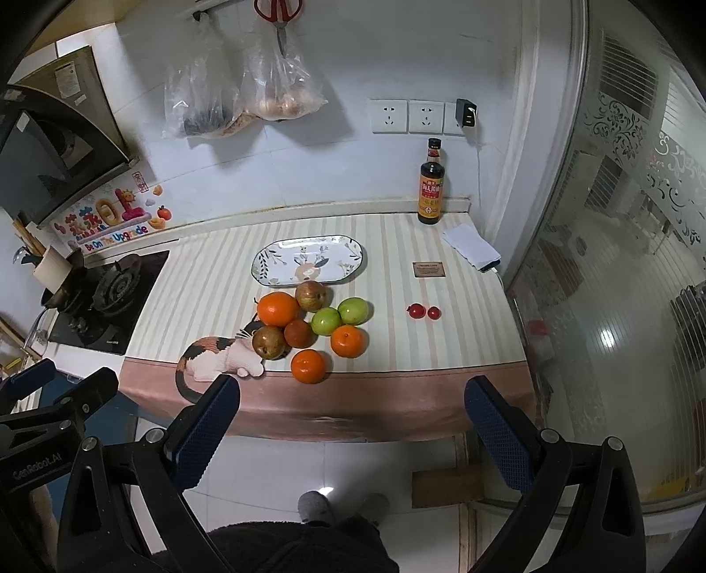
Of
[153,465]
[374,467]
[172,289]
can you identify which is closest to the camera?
[153,465]

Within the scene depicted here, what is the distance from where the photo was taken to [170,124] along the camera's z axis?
39.6cm

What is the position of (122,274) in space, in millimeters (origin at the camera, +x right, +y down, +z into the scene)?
(-815, -88, 716)

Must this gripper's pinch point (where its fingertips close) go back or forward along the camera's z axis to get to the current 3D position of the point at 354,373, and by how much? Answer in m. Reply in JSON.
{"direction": "forward", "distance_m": 0.369}

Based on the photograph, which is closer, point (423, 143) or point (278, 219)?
point (423, 143)

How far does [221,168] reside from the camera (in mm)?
638

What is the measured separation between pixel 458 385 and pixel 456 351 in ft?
0.23

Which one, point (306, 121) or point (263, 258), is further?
point (263, 258)

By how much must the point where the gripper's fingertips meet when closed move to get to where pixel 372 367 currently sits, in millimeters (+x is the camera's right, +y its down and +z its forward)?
(39, 91, 371)

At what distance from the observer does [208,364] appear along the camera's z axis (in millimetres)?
528

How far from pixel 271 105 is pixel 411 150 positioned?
368 millimetres

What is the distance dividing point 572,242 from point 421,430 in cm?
52.8

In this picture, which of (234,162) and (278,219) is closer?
(234,162)

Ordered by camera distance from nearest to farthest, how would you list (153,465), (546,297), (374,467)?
(153,465)
(546,297)
(374,467)

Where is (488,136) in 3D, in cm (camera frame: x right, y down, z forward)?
(35.8, -42.4, 55.2)

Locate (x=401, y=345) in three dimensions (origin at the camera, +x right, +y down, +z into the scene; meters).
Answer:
(0.099, 0.089, 0.522)

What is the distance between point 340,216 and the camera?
776 mm

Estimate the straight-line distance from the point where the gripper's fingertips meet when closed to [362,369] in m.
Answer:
0.38

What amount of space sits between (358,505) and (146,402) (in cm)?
92.1

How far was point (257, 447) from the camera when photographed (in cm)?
110.1

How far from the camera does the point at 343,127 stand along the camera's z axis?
1.861ft

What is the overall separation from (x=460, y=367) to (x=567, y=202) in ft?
1.46

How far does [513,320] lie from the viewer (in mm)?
527

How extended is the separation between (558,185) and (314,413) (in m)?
0.72

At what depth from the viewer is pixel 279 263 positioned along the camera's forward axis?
674mm

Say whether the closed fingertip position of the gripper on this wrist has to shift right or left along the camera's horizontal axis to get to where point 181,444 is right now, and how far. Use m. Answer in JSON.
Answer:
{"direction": "left", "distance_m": 0.055}

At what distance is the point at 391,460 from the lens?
3.389 ft
